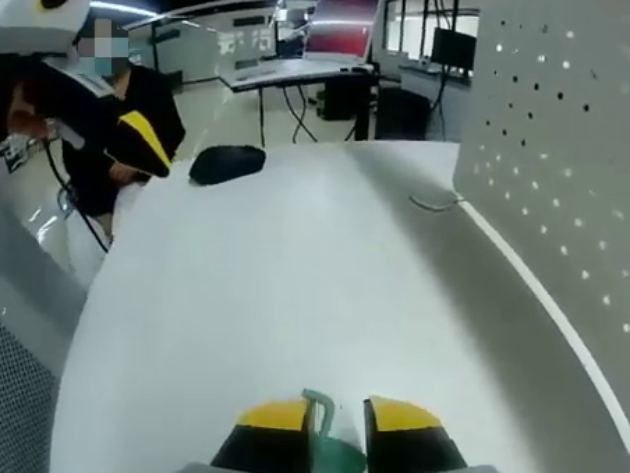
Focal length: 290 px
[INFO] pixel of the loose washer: loose washer not visible
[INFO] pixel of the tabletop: x=262, y=281
